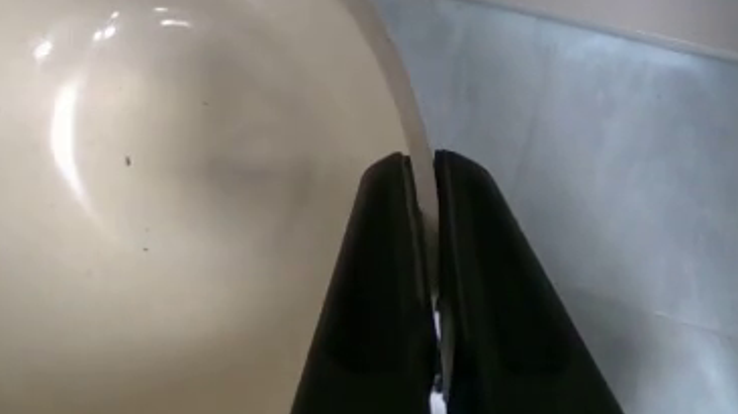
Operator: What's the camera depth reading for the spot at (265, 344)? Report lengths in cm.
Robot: Roughly 17.1 cm from the viewpoint.
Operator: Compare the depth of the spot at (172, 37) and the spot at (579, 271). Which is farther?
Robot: The more distant is the spot at (579, 271).
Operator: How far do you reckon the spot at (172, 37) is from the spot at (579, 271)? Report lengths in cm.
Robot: Roughly 60.7 cm.
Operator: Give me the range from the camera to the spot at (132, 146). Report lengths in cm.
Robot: Looks like 18.2 cm.
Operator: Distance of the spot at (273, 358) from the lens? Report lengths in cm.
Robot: 16.8 cm from the camera.
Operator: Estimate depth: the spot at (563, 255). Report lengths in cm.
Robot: Looks like 70.4 cm.
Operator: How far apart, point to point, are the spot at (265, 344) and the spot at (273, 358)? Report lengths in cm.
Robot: They're about 0.5 cm apart.
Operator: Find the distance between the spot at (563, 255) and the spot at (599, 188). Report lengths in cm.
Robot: About 8.0 cm, straight-line.
